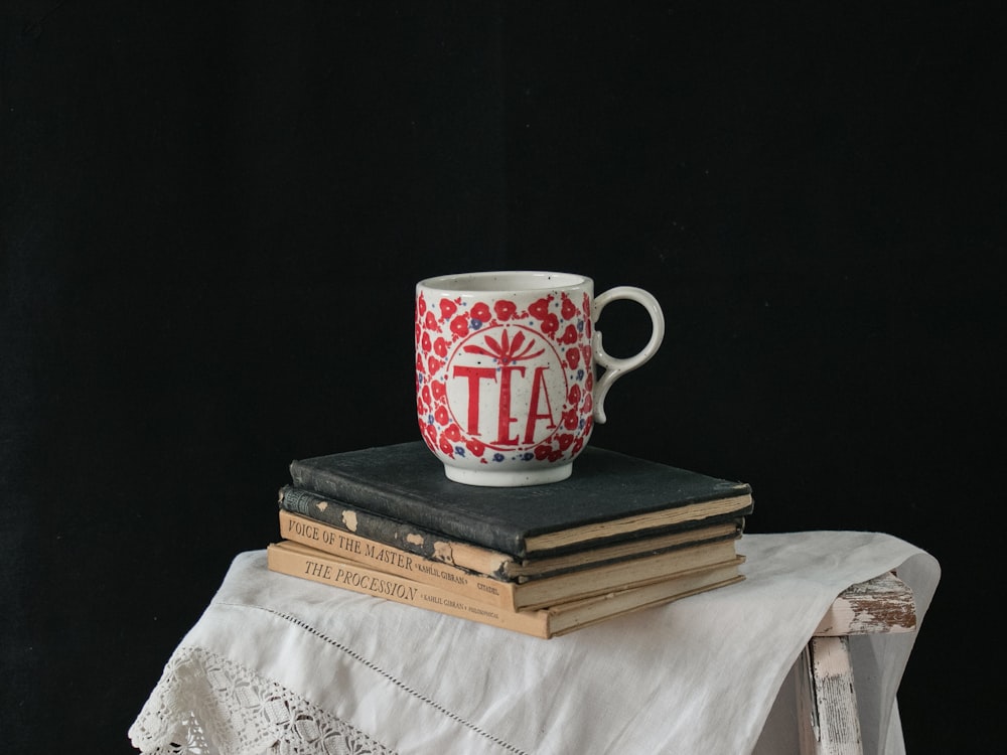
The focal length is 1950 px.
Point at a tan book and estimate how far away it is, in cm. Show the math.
Location: (487, 613)
Edge pixels: (270, 569), (737, 581)
Apparent size = √((737 - 270)² + (581 - 569)²) = 467 px
Actual size ≈ 22.1 cm
Distance = focal length × actual size / apparent size = 1950 × 22.1 / 467 = 92.3 cm
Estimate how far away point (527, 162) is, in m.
1.204
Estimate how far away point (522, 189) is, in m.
1.207
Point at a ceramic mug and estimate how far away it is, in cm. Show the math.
Location: (515, 371)
Edge pixels: (438, 456), (593, 283)
Apparent size = √((593 - 438)² + (456 - 283)²) = 232 px
Actual size ≈ 11.1 cm
Distance = focal length × actual size / apparent size = 1950 × 11.1 / 232 = 93.3 cm
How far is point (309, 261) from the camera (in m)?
1.180
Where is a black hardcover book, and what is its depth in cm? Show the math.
Location: (524, 509)
Edge pixels: (294, 481), (749, 509)
Apparent size = √((749 - 294)² + (509 - 481)²) = 456 px
Actual size ≈ 21.6 cm
Distance = focal length × actual size / apparent size = 1950 × 21.6 / 456 = 92.4 cm
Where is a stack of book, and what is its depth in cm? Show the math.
Location: (509, 538)
Edge pixels: (283, 530), (734, 546)
Apparent size = √((734 - 283)² + (546 - 530)²) = 451 px
Actual size ≈ 21.2 cm
Distance = focal length × actual size / apparent size = 1950 × 21.2 / 451 = 91.7 cm
